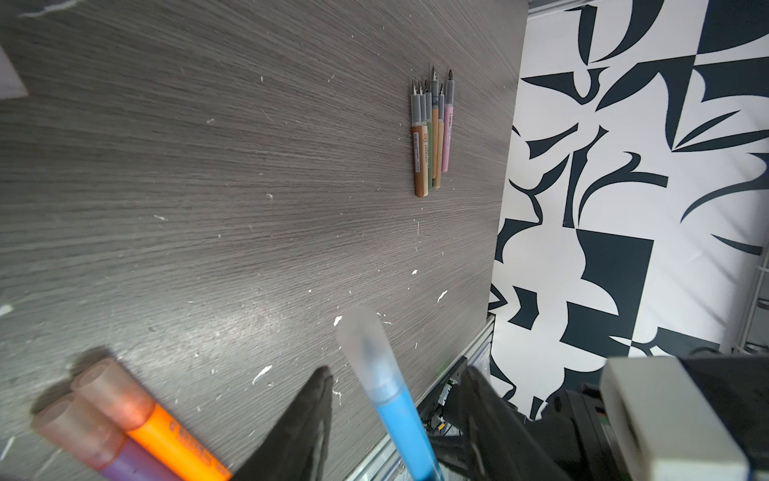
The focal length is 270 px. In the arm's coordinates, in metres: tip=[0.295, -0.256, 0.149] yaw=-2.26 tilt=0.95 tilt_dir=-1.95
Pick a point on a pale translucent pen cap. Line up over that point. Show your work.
Pale translucent pen cap: pixel (105, 383)
Where the gripper would land: (221, 285)
Error right in the picture ~ -0.057 m
Error up in the picture ~ -0.025 m
Picture right, in the arm's axes = (cos(yaw), sin(yaw)) = (cos(-2.26), sin(-2.26)) = (-0.636, -0.772)
Picture up, in the arm's axes = (-sin(yaw), cos(yaw)) = (0.772, -0.636)
Move = error right * picture right + error up * picture up = -0.057 * (-0.636, -0.772) + (-0.025) * (0.772, -0.636) = (0.017, 0.060) m
New position = tip + move = (0.295, -0.256) + (0.017, 0.060) = (0.312, -0.196) m
Length of the move = sqrt(0.017**2 + 0.060**2) = 0.062 m
Lined up already (within 0.02 m)? 0.062 >= 0.02, so no
